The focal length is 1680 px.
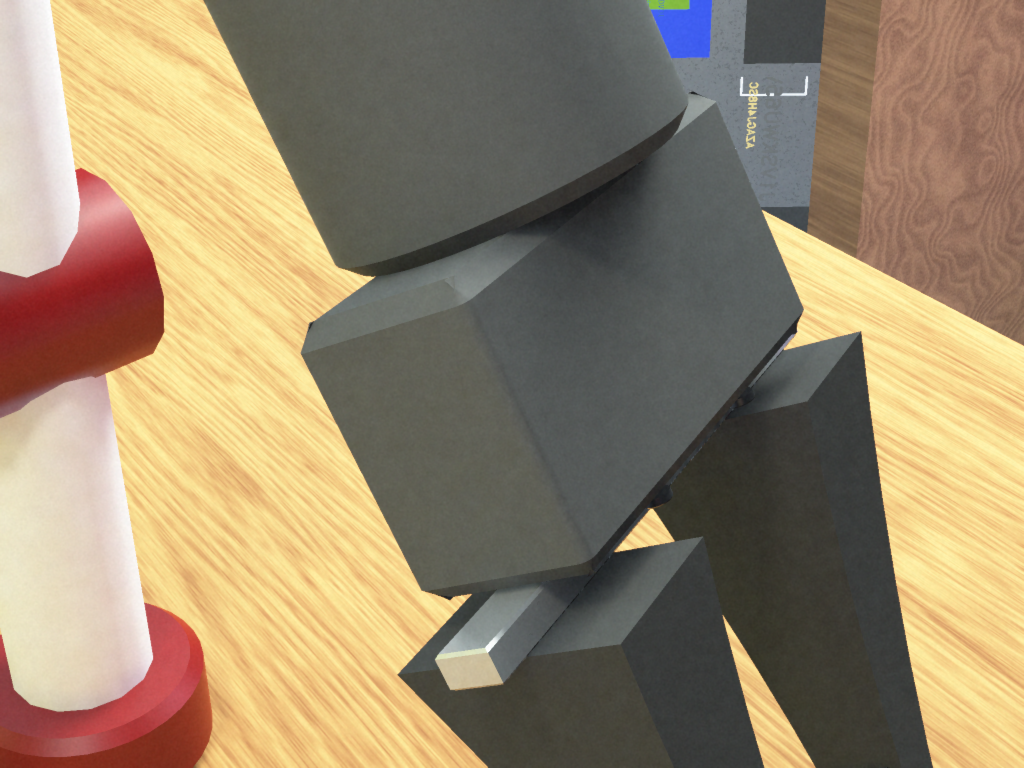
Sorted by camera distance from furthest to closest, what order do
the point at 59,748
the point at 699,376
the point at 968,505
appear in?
the point at 968,505 → the point at 59,748 → the point at 699,376

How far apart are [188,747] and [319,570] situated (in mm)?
116

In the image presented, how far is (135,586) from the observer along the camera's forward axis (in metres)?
0.531

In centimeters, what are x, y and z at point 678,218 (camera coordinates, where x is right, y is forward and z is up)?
(2.7, 26.9, 2.7)

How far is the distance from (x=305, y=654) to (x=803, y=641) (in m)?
0.332

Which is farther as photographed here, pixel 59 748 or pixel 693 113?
pixel 59 748

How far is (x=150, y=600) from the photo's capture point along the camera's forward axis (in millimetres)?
634

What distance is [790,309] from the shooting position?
0.960 ft

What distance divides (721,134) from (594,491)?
0.081 meters

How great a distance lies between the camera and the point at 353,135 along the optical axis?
0.235 metres

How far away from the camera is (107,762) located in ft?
1.719

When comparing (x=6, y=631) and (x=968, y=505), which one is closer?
(x=6, y=631)

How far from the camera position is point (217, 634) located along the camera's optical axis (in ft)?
2.022

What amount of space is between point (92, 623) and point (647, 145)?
13.06 inches

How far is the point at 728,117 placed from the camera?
2.499 metres

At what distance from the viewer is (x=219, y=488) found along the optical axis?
69.7cm

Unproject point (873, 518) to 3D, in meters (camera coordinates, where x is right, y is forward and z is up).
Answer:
(0.066, 0.305, -0.024)

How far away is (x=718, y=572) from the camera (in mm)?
307

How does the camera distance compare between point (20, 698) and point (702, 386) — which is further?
point (20, 698)

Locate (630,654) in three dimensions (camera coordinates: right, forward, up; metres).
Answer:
(0.016, 0.227, -0.037)

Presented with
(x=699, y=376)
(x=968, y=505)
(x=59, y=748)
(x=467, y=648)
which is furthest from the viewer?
(x=968, y=505)

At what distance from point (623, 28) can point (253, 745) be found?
0.384 m

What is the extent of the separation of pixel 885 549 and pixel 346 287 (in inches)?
22.28
